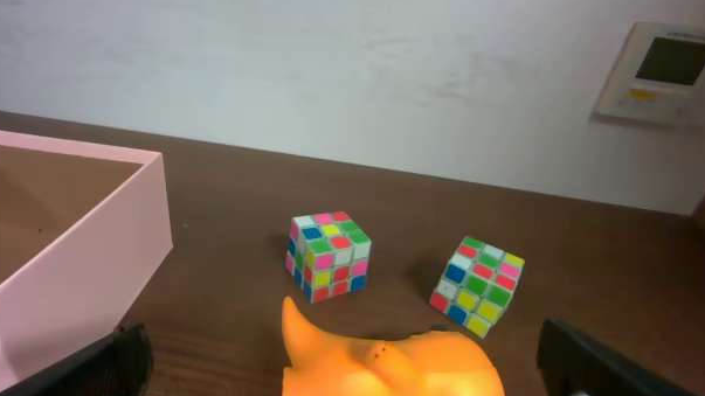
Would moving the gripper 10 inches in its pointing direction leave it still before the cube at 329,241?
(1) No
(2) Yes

1

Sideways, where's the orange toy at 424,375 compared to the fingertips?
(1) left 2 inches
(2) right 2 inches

2

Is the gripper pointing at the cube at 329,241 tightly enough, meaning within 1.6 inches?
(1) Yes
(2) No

2

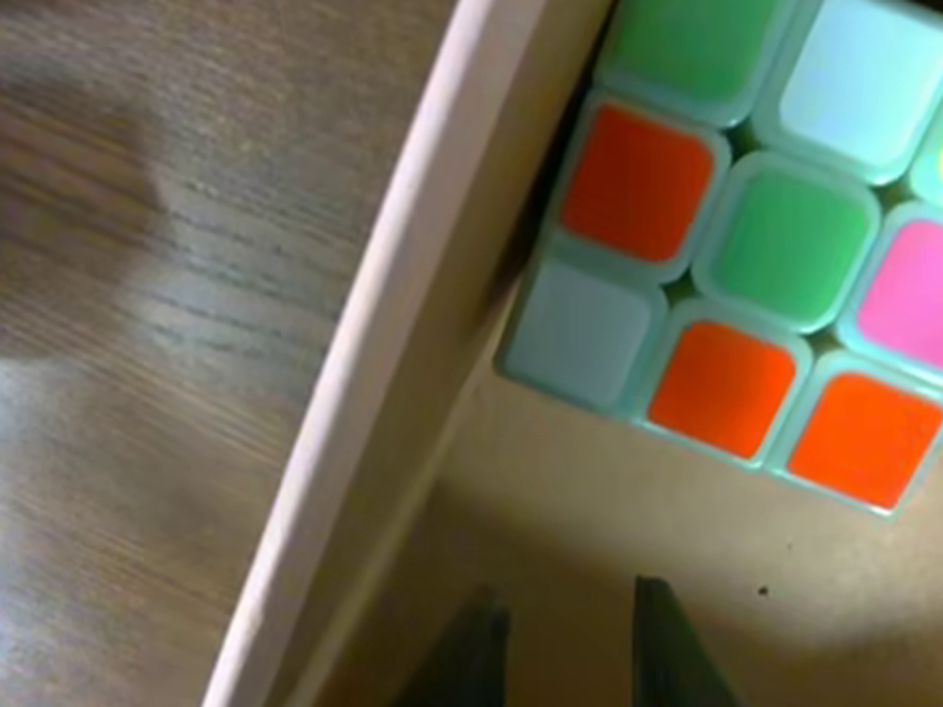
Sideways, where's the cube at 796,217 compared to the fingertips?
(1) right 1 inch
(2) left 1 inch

1

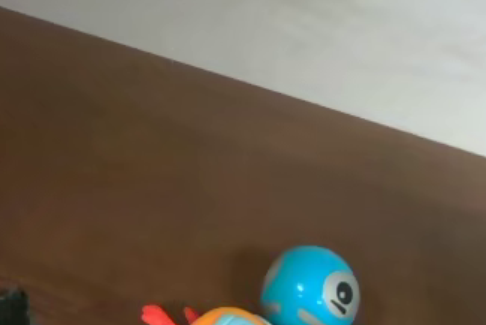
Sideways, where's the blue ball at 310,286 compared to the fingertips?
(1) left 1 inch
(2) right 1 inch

2

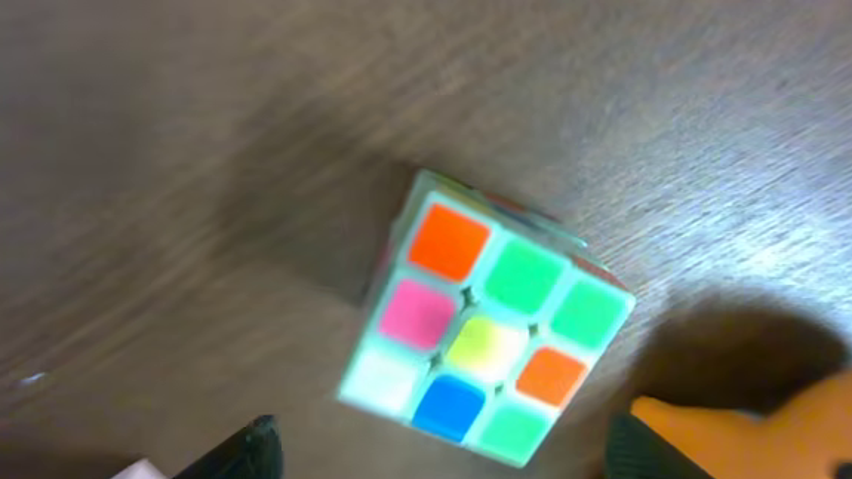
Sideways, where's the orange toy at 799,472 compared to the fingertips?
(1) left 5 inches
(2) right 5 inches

2

